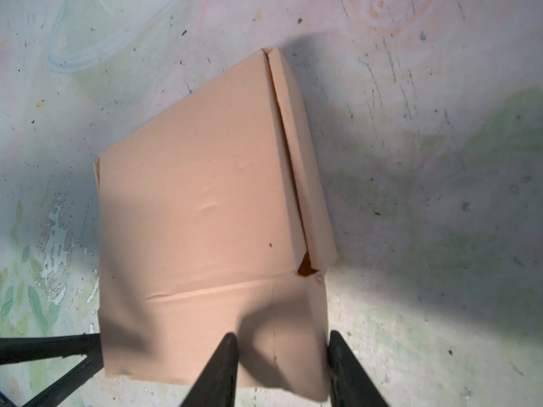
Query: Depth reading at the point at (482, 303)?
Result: approximately 11.1 cm
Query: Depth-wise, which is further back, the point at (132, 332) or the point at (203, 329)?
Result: the point at (132, 332)
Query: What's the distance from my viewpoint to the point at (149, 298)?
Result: approximately 12.7 cm
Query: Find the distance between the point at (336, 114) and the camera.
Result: approximately 14.4 cm
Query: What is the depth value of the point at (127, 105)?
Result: approximately 22.7 cm
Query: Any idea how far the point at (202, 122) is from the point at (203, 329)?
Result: approximately 9.8 cm
